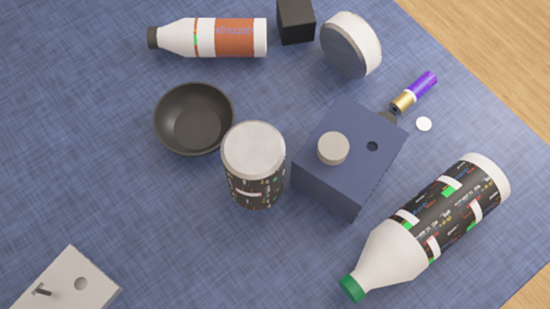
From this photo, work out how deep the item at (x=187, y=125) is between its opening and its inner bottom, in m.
0.03m.
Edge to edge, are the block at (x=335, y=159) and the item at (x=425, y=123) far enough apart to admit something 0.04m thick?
Yep.
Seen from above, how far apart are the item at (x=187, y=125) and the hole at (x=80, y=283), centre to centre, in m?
0.23m.
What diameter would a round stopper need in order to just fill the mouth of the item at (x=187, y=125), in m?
0.09m.
